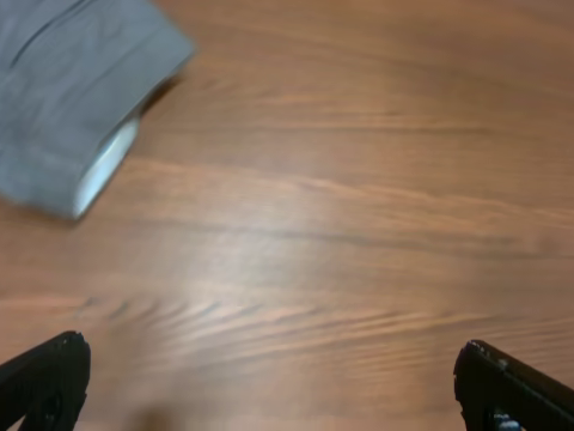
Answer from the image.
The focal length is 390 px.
Is the distance from the camera to the point at (358,302) smaller than the distance from the camera to the point at (365,92)? Yes or no? Answer: Yes
What's the straight distance from the point at (176,132) over to the point at (358,302) (cm)? Just the number. Answer: 31
Give me the depth of the point at (410,38). [cm] Just the number. Answer: 62
What is the distance between the camera and the point at (176,132) (cm)? Just the number. Answer: 47
Estimate depth: the point at (306,352). [cm] Just the number. Answer: 45
